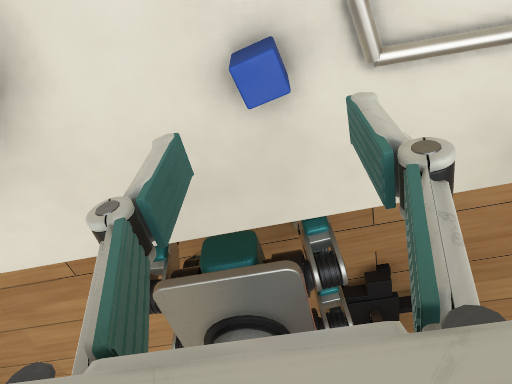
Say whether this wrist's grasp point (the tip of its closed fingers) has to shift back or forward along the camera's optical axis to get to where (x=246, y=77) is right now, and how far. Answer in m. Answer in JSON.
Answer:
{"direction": "forward", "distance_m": 0.057}

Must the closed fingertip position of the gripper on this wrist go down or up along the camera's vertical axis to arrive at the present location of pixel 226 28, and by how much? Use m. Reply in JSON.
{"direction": "up", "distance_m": 0.086}

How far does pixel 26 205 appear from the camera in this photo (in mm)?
327

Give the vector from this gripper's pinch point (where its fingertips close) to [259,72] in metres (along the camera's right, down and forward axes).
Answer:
(-0.002, -0.054, 0.056)

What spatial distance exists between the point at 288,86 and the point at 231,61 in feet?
0.126

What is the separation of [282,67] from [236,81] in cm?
2.9

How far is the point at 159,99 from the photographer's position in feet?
0.883

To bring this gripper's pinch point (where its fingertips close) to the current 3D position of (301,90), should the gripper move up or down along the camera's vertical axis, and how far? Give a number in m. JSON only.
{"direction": "up", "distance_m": 0.053}

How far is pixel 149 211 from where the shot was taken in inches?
5.48

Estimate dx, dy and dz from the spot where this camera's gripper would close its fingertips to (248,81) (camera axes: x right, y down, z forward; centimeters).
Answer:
(-0.9, -4.9, 5.9)

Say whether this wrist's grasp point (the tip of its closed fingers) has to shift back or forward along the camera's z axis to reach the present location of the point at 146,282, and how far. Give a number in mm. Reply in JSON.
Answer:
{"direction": "back", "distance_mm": 45}

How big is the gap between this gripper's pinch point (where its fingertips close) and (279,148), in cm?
12.3

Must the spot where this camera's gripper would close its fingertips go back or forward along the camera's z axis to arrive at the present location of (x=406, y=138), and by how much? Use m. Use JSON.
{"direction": "back", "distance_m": 0.042}

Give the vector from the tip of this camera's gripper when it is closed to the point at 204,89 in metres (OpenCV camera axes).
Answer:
(-0.040, -0.054, 0.093)

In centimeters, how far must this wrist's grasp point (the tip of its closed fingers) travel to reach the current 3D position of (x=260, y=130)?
11.6

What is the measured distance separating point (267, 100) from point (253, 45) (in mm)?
37

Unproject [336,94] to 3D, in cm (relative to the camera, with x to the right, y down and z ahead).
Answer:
(5.7, -6.9, 26.7)

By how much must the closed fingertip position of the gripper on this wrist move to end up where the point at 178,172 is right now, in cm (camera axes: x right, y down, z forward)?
(-4.0, 0.9, 0.4)

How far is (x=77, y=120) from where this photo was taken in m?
0.279

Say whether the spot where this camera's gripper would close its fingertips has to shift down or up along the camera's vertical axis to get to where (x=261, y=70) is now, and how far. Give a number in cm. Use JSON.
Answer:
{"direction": "up", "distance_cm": 5.5}
